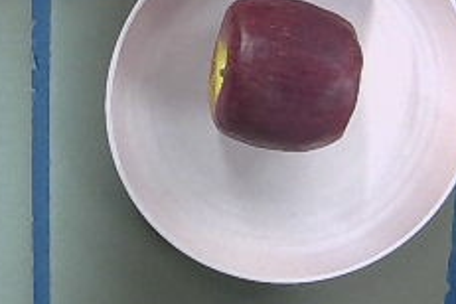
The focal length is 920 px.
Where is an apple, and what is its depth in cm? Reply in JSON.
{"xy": [289, 60], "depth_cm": 42.9}
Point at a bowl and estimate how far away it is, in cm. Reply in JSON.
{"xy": [261, 216], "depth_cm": 52.0}
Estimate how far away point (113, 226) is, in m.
0.524
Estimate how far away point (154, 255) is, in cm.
52.9
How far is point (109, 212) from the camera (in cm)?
52.2
